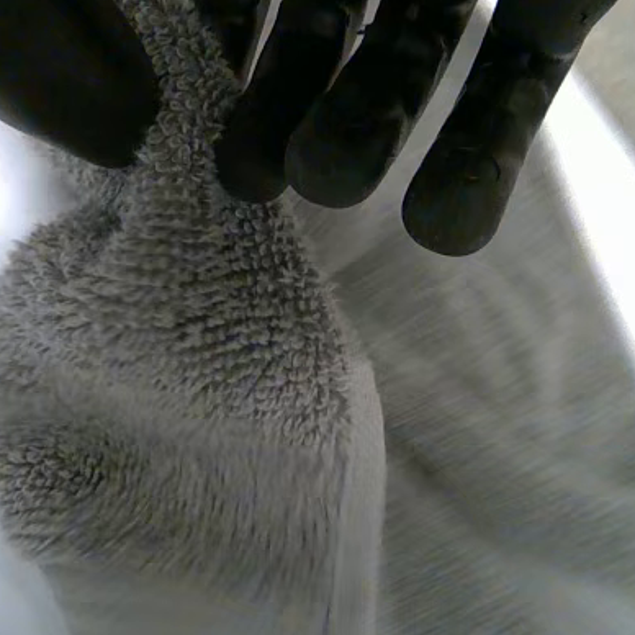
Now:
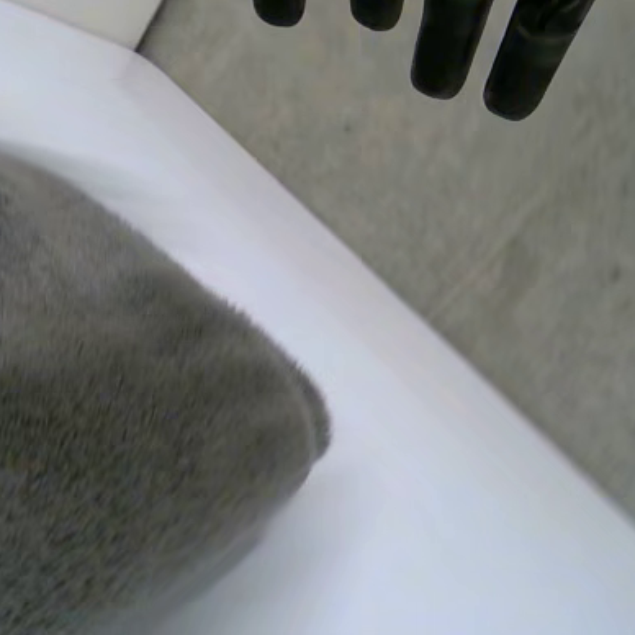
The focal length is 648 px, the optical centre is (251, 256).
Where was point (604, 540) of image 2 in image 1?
out of view
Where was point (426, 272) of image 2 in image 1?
out of view
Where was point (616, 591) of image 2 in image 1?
out of view
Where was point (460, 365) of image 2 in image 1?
out of view
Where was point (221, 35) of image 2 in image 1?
out of view
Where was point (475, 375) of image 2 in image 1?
out of view
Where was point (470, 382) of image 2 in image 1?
out of view
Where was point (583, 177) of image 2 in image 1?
out of view
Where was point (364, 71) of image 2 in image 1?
out of view
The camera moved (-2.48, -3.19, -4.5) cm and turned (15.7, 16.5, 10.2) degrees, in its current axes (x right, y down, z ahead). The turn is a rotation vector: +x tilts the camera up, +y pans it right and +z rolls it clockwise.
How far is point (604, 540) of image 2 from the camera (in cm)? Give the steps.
In image 1: out of view, so can't triangulate
Depth by eye ≈ 48.7 cm
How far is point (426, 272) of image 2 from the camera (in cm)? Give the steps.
In image 1: out of view, so can't triangulate
Depth by eye ≈ 66.1 cm
